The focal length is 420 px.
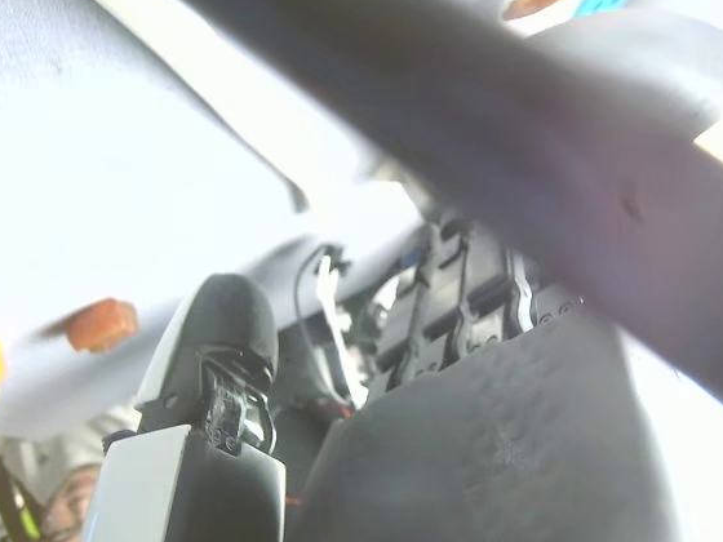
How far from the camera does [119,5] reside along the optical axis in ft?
0.497

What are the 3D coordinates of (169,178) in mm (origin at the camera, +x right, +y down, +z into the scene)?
(-109, -52, 253)

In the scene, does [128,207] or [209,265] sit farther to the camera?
[209,265]

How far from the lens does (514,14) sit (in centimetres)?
26.0

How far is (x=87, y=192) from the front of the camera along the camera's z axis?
228mm

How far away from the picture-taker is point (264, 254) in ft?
1.426

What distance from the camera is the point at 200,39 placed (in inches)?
6.87

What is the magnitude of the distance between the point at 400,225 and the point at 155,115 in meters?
0.447

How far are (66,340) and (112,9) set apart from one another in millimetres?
308

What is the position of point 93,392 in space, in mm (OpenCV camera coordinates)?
(-330, 151, 544)

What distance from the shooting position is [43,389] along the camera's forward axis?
440 millimetres

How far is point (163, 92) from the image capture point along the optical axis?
0.197 meters

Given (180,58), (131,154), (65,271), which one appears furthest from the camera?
(65,271)

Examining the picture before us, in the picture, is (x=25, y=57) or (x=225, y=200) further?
(x=225, y=200)

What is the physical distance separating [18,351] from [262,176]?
0.779 ft

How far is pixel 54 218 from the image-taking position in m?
0.233

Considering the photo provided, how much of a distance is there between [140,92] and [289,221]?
0.211 m

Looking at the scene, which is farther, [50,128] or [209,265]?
[209,265]

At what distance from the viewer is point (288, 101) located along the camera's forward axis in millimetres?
240

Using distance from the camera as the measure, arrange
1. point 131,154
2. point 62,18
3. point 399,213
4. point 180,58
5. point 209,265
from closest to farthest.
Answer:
point 62,18 < point 180,58 < point 131,154 < point 209,265 < point 399,213

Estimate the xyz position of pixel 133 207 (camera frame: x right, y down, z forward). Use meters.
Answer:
(-0.131, -0.037, 0.258)

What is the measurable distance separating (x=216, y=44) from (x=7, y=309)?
22.7cm

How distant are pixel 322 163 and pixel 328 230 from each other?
6.05 inches
